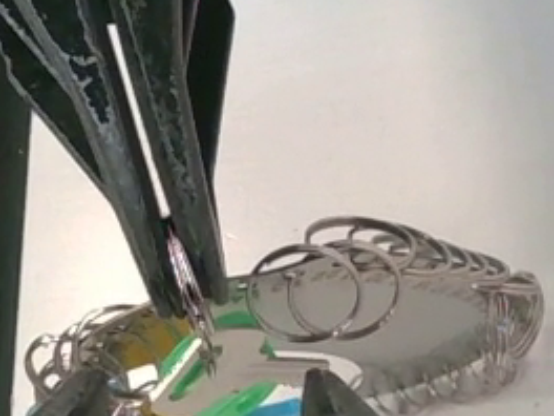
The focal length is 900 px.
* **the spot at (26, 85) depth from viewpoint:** 195 mm
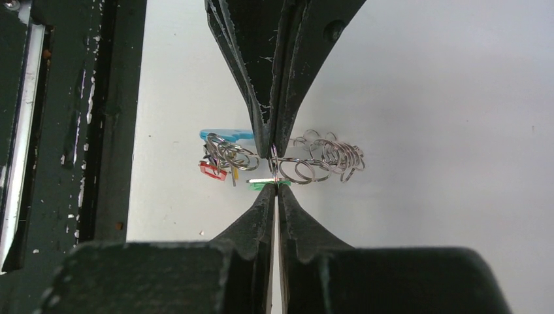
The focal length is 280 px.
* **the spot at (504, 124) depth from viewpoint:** 389 mm
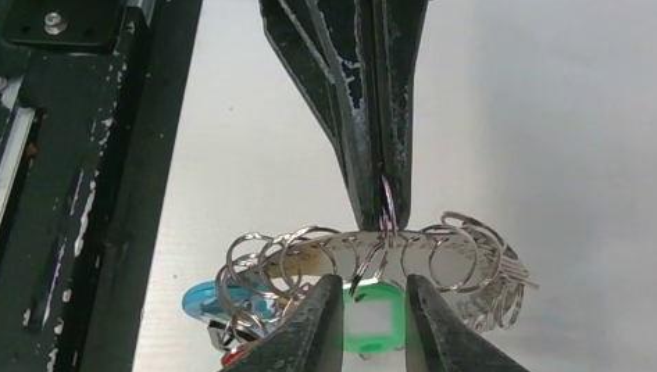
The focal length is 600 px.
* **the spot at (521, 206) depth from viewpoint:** 361 mm
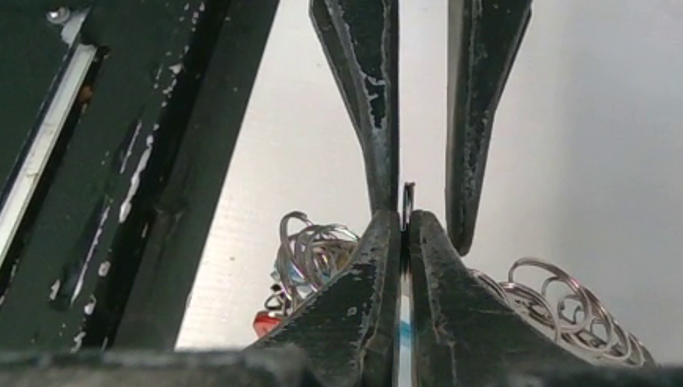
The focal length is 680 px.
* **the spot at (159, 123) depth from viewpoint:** 356 mm
